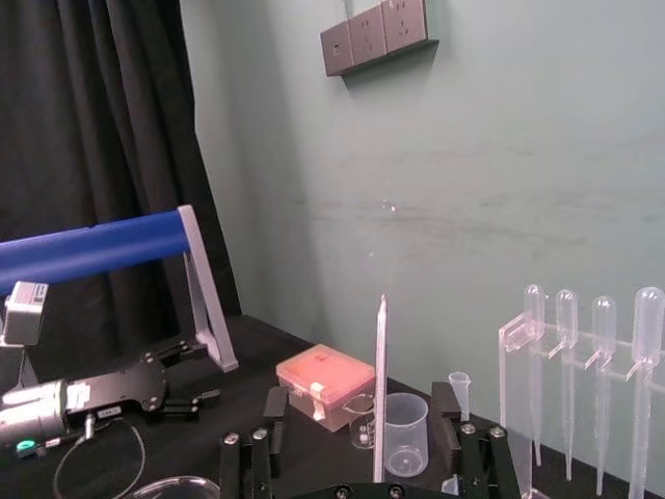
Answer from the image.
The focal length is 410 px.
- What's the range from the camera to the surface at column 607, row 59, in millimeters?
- 523mm
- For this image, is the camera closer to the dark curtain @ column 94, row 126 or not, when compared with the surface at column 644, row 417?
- no
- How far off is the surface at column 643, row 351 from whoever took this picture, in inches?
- 10.0in
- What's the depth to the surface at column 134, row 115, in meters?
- 0.934m
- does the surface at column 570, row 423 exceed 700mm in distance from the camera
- no
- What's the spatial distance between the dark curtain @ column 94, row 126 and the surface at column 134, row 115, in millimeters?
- 172mm
